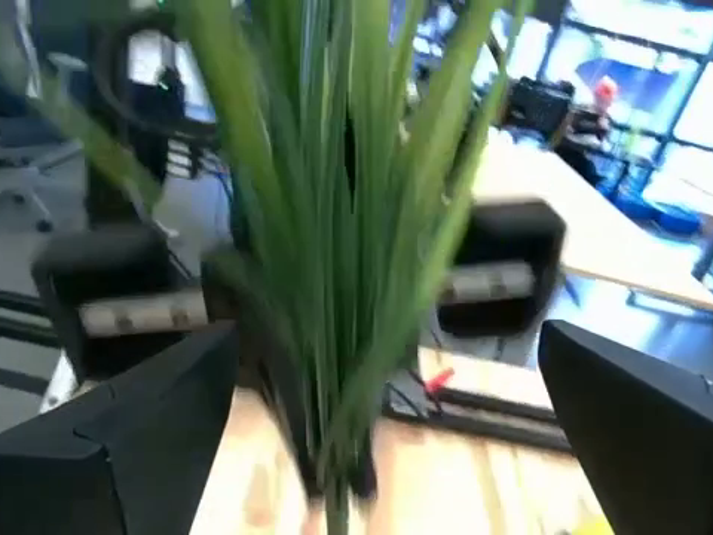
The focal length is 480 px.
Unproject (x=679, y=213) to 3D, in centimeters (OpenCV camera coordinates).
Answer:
(270.9, -45.5, 402.0)

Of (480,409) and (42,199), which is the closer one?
(480,409)

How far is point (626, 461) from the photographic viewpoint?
0.265 feet

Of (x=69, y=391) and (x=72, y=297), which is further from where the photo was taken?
(x=69, y=391)

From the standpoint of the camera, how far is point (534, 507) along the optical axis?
595 millimetres

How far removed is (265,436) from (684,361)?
9.392 ft

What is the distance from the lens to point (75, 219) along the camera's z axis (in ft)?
8.244

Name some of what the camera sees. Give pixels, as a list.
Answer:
- stems (327, 268)

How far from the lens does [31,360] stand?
166.4cm

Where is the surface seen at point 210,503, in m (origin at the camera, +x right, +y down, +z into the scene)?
(-0.154, 0.248, 0.508)

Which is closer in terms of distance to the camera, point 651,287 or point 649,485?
point 649,485

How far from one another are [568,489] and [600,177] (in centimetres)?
378.1

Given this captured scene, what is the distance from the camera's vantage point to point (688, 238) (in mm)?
4035

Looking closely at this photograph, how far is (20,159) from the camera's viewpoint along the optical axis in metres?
2.544

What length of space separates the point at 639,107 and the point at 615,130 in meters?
0.248

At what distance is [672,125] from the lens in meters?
3.817

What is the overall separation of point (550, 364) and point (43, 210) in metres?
2.912

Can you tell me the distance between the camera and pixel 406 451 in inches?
24.81
